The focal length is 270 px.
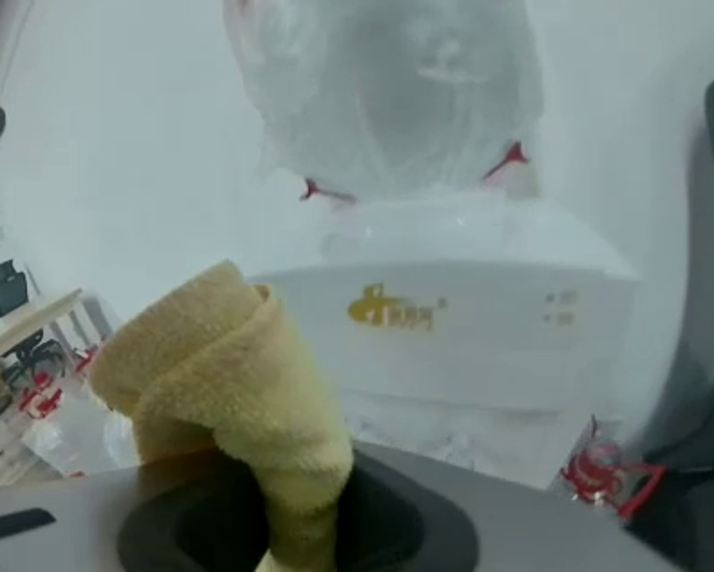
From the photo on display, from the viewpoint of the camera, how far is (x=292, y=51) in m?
0.18

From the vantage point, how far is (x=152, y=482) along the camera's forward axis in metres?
0.05

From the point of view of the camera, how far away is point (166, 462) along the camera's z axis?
0.213 ft

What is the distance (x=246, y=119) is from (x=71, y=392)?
3.585 feet

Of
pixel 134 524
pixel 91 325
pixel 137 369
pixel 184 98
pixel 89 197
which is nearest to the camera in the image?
pixel 134 524

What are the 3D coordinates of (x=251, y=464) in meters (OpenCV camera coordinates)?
(-0.030, 0.054, 0.069)

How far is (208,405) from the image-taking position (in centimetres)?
6.1

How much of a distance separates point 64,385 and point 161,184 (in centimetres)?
90.8

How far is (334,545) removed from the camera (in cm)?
8.1

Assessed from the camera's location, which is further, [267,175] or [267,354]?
[267,175]

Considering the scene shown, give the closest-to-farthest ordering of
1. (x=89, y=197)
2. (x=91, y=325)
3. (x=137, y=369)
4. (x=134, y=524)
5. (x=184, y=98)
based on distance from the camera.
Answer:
(x=134, y=524) → (x=137, y=369) → (x=184, y=98) → (x=89, y=197) → (x=91, y=325)

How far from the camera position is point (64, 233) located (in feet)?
2.80

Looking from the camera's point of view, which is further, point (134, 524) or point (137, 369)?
point (137, 369)

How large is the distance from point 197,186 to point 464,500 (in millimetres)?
653

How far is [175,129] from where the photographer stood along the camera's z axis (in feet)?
1.56

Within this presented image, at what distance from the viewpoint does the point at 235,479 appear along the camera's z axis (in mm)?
63

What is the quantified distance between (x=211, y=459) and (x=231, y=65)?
0.58 metres

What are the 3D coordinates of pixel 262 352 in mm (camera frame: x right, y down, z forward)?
(-25, 18, 70)

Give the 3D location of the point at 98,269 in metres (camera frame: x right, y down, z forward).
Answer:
(-1.063, -0.087, 0.846)

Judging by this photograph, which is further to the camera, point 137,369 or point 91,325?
point 91,325

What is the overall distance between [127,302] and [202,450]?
1148 millimetres

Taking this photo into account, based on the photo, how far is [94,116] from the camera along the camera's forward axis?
1.709ft

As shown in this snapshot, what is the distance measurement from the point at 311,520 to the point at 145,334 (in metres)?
0.08
